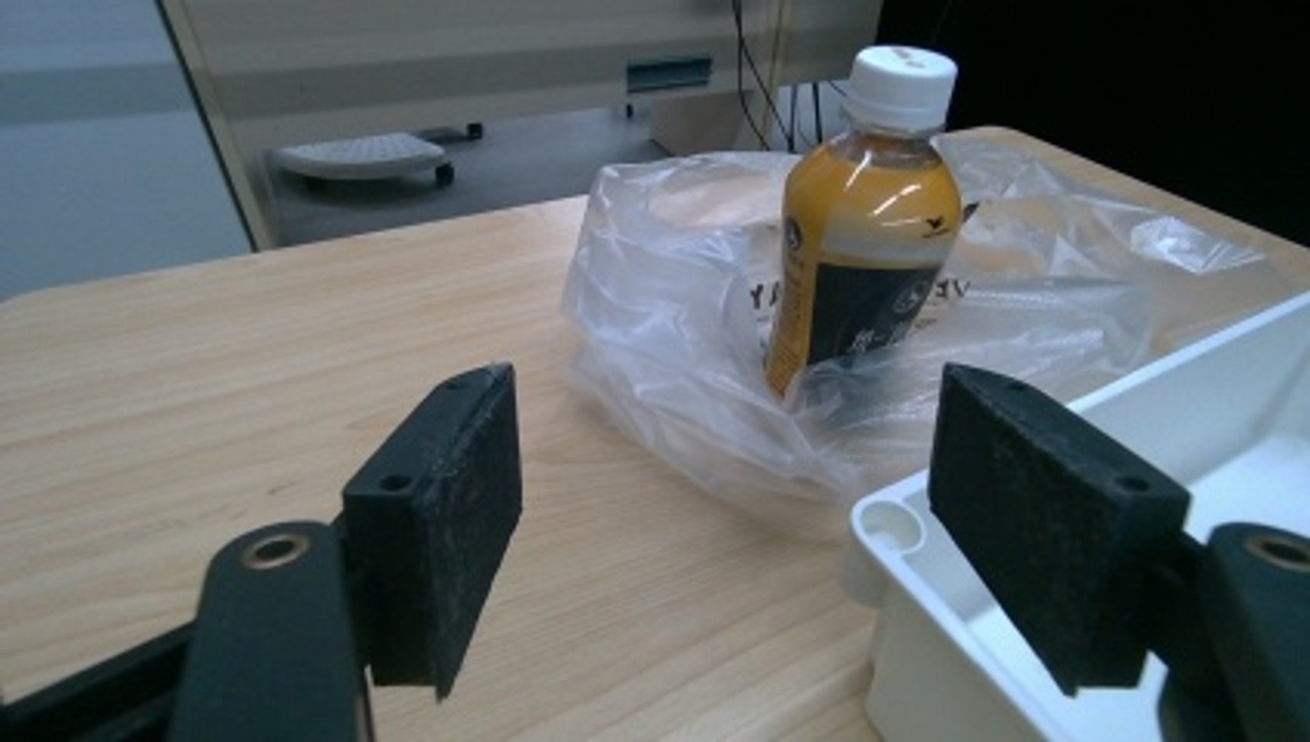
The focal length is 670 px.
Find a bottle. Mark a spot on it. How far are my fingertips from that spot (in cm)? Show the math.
Where the fingertips would meet: at (712, 415), depth ≈ 11.4 cm
Bottle: at (863, 217), depth ≈ 20.4 cm
Ahead = object depth - fingertip depth = 20.4 - 11.4 = 9.0 cm
Right of the fingertips ≈ 5.4 cm
Down from the fingertips ≈ -5.4 cm
Straight-line distance = √(ahead² + right² + down²) = √(9.0² + 5.4² + (-5.4)²) = 11.8 cm
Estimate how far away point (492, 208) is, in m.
1.763
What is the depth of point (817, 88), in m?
1.773
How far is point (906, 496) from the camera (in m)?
0.179
